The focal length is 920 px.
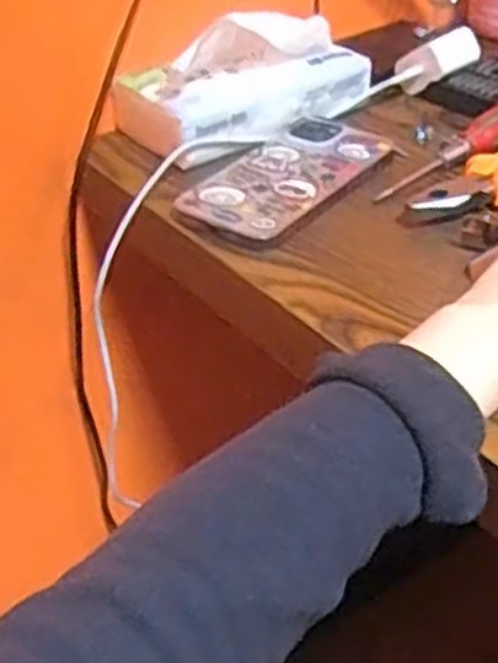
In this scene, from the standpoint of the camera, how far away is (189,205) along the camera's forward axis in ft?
1.691

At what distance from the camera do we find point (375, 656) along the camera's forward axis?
107.4 centimetres

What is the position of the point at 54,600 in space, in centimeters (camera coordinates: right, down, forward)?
(-5.6, 7.8, 25.9)

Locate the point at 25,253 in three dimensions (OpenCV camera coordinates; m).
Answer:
(-0.154, -0.053, 0.636)

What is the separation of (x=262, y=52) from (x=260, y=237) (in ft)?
0.495

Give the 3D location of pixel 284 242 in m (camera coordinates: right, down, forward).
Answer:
(0.019, -0.048, 0.502)

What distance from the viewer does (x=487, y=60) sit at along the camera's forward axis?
66.1 centimetres

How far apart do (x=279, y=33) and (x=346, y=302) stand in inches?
7.85

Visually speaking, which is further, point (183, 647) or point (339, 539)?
point (339, 539)

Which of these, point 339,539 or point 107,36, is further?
point 107,36

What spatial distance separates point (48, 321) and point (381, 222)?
10.57 inches

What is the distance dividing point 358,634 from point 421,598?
0.087m

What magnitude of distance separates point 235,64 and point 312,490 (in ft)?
1.139

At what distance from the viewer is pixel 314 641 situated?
3.614 ft

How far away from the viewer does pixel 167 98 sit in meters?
0.555

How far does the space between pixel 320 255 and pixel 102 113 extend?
195 mm

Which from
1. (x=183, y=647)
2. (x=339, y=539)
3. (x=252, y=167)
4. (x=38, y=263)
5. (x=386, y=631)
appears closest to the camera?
(x=183, y=647)

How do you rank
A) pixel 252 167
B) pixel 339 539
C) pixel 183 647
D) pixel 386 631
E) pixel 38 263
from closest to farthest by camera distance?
pixel 183 647
pixel 339 539
pixel 252 167
pixel 38 263
pixel 386 631

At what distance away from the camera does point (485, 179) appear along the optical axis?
20.57 inches

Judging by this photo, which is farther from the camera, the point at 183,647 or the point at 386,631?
the point at 386,631

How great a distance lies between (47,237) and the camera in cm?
64.2

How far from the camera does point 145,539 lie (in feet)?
0.911

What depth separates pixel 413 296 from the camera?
1.546 ft
